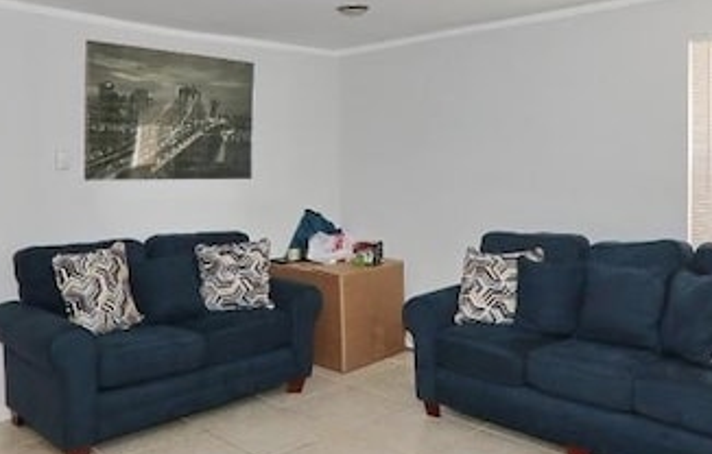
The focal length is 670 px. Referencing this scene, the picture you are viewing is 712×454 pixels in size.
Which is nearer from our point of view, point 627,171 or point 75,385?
point 75,385

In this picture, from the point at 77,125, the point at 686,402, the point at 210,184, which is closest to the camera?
the point at 686,402

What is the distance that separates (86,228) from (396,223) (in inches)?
84.5

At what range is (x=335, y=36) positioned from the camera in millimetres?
4724

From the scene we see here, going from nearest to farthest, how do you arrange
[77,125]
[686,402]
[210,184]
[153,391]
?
[686,402] < [153,391] < [77,125] < [210,184]

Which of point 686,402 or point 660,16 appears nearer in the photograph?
point 686,402

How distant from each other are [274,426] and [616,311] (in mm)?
1820

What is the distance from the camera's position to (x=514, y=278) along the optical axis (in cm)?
368

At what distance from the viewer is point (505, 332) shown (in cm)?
351

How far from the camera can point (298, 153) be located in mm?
5202

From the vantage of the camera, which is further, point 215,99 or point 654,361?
point 215,99

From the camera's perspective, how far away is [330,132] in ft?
17.7

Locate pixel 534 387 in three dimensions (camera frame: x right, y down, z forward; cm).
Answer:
(84, 75, 318)

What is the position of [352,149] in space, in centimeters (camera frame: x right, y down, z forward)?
(-2, -62, 533)

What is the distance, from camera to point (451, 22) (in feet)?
14.1

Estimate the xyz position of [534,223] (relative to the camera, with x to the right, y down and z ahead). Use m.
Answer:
(1.11, -0.03, 4.18)

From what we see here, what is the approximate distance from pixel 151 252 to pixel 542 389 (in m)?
2.40

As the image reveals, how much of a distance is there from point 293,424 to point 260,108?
237cm

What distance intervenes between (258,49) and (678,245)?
311 centimetres

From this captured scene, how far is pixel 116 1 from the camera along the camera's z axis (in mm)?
3623

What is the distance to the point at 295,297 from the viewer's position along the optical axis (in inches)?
159

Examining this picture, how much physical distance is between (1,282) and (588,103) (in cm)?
344

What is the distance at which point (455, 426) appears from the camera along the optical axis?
3522 mm
